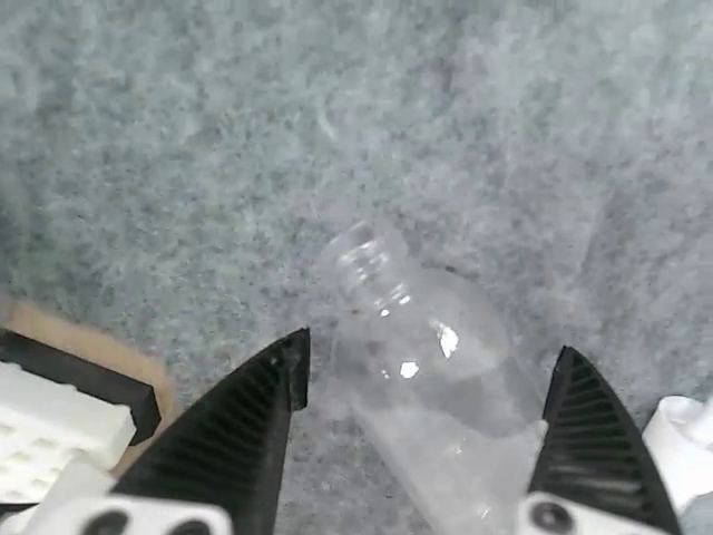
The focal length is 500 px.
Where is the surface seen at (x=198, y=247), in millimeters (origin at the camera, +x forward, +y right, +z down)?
(144, -48, -6)

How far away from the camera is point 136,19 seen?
0.398ft

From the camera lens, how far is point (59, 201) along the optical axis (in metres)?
0.140

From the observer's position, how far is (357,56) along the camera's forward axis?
123 mm

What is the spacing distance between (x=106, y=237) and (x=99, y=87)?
41mm

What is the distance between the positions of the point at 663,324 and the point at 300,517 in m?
0.140

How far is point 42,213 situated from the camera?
14.2 centimetres

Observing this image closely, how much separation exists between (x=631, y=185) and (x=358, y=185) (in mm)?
71

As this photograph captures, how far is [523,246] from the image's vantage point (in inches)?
5.49

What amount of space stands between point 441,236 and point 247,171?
5.6cm

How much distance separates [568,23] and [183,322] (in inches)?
5.19

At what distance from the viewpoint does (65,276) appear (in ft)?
0.489

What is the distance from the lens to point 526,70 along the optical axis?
122mm

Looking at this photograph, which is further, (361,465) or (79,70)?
(361,465)

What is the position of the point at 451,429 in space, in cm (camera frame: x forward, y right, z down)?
(16.6, 2.8, 5.3)

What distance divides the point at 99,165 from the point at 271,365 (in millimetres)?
73

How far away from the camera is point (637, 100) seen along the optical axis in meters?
0.123

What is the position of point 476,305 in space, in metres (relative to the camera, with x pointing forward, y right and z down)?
(0.148, 0.032, 0.011)

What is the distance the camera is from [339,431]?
169 millimetres
